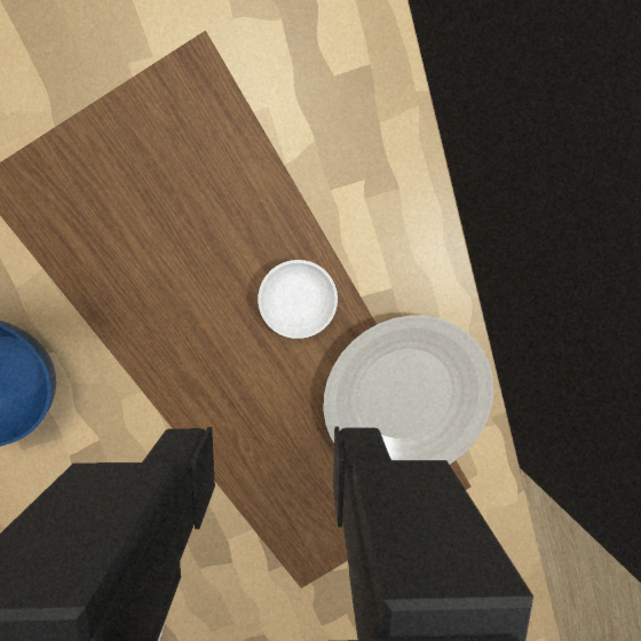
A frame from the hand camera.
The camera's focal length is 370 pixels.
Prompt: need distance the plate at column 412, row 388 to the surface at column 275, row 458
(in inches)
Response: 6.9 inches or so.

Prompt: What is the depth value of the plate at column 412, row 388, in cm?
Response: Maybe 41.5 centimeters.

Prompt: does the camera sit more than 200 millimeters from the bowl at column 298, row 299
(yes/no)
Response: Yes

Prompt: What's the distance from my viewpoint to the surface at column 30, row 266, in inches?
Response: Its depth is about 13.8 inches.

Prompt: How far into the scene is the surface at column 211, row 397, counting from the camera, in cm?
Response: Somewhere near 39.7 centimeters.

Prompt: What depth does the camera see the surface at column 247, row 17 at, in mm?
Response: Close to 327 millimeters.

